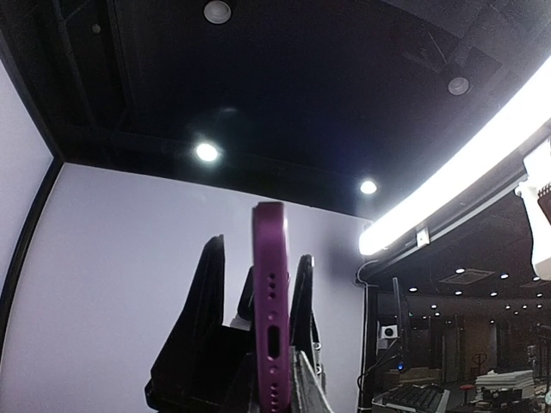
### Not the pixel distance, the real one: how far is point (49, 360) from point (324, 187), in centimeters? Just the number.
272

### quick q: point (169, 295) under 100 cm from the cam? True or false?
True.

### How far off is point (324, 187) from whoever took this picture, in centimeters? Just the number.
294

### Tell me the distance from the camera to point (48, 92). I need it in centimeters. Just the number.
220

### what depth is point (437, 280) at
I need it in centimeters. Just the number.
457

### Find the distance between point (309, 393) and point (437, 280). I need it in centimeters. Just the number.
556

### Where along the depth axis is point (49, 360), counting from the camera, in centimeters? Just the number.
55

### Find the depth of point (507, 79). I need it in centimeters. Just the number.
157

